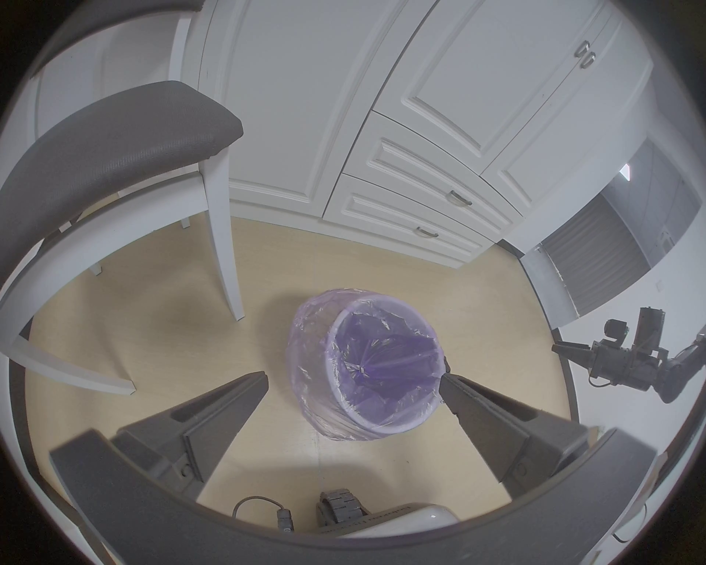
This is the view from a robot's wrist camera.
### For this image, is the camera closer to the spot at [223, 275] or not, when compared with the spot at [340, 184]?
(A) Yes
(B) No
(A) Yes

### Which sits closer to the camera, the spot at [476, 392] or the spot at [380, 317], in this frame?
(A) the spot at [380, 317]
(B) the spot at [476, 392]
(B) the spot at [476, 392]

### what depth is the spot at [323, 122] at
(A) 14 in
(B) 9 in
(A) 14 in

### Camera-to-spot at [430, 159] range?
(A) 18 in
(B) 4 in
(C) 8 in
(A) 18 in

